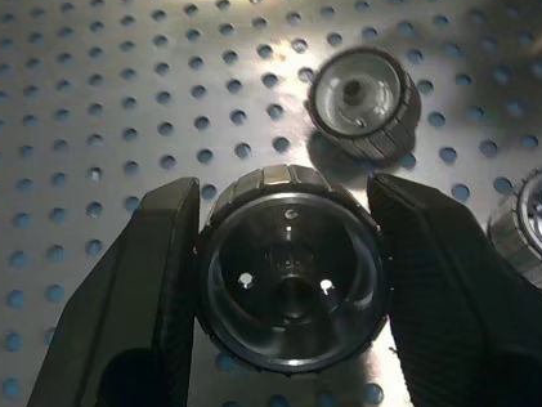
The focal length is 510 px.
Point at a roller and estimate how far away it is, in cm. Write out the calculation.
Position in the image: (291, 271)
Endpoints: (291, 374), (295, 165)
Span in the image = √((295 − 291)² + (374 − 165)²) = 209 px
Real span ≈ 3.8 cm
Distance = focal length × real span ÷ span in the image = 510 × 3.8 ÷ 209 = 9.3 cm
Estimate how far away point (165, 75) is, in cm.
21.2
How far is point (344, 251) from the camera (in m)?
0.09
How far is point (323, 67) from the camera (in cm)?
17.8
